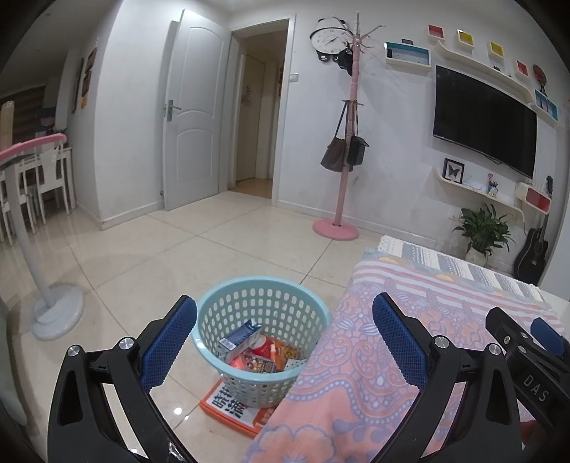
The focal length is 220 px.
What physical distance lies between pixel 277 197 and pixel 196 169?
0.873 m

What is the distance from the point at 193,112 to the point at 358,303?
2138 millimetres

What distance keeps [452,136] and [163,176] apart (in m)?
2.396

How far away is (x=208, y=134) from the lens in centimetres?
202.5

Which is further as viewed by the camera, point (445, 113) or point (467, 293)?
point (445, 113)

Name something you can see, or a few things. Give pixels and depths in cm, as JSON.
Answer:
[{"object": "blue basket", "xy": [228, 303], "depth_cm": 48.1}]

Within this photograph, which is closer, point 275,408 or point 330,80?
point 275,408

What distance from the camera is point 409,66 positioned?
114.4cm

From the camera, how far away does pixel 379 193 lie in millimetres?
1667

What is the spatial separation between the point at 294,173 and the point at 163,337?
1.978 meters

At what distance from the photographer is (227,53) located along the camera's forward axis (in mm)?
1775

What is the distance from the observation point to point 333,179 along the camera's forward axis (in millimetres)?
1803

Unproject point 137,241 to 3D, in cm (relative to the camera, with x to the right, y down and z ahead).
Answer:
(-99.1, 4.1, 124.1)

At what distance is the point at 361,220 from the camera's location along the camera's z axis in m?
1.805

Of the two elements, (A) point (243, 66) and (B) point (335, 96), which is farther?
(A) point (243, 66)

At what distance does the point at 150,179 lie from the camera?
1.631m

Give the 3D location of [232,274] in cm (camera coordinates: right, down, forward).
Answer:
(-26.1, 19.2, 106.8)

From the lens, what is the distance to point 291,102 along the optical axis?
171.5 cm
